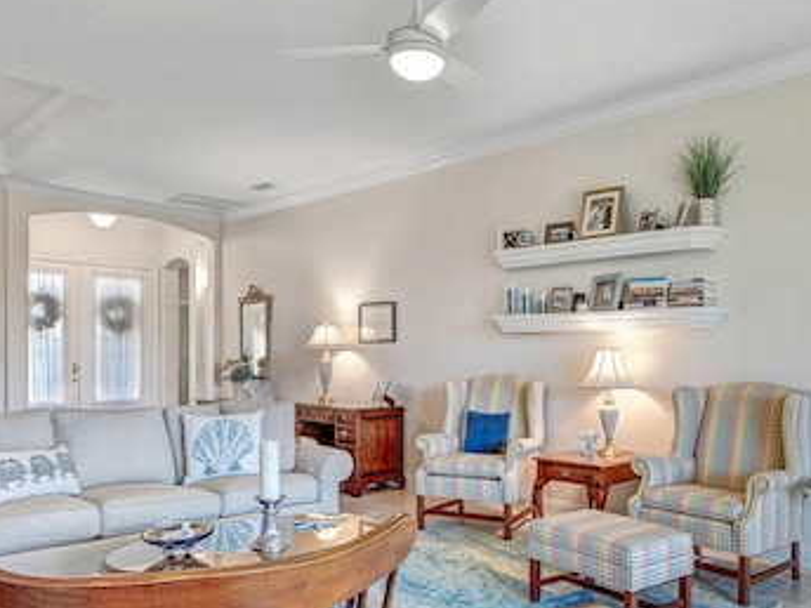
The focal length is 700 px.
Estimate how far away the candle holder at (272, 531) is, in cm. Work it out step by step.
Endpoints: (264, 497), (272, 559)
Actual size ≈ 22.2 cm
Size in the image = √((272 − 264)² + (559 − 497)²) = 63 px
Distance from the camera = focal length × actual size / size in the image = 700 × 22.2 / 63 = 246.7 cm
